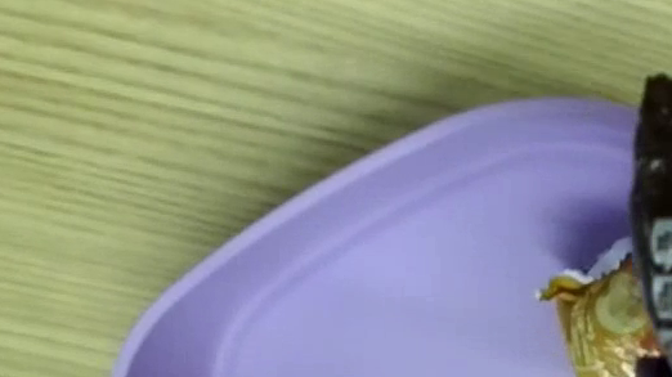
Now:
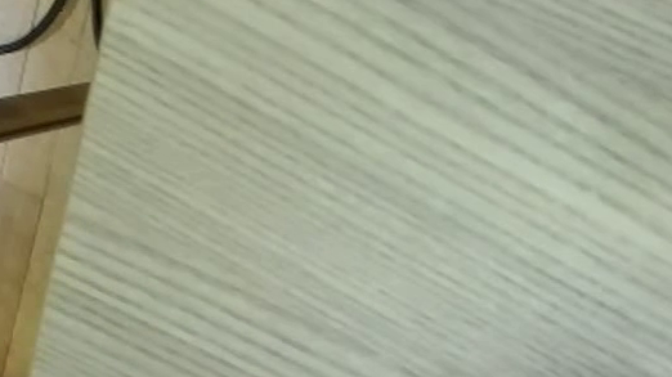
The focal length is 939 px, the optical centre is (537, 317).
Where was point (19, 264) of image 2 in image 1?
out of view
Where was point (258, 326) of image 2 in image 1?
[132, 44]
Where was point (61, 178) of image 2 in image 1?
out of view
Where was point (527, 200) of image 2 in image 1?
out of view
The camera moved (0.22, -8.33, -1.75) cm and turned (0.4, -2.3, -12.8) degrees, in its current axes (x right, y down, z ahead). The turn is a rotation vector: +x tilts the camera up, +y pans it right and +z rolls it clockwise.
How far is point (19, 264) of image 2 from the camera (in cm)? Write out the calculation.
Match in image 1: out of view, so can't triangulate
Estimated depth ≈ 118.3 cm
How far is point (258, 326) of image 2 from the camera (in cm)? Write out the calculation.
Match in image 1: (132, 44)
Lens distortion: small
Corrected for the turn = (132, 44) rotated by (-0.4, 2.3, 12.8) degrees = (245, -22)
Parallax in y = -22 - 326 = -348 px
Pixels from centre = -22 - 317 = -339 px
Depth = (focal length × move down - pixels from centre × move ahead) / parallax = (939 × (-8.33) - (-339) × (-1.75)) / (-348) = (-7821.87 - 593.25) / (-348) = -8415.12 / (-348) = 24.2 cm
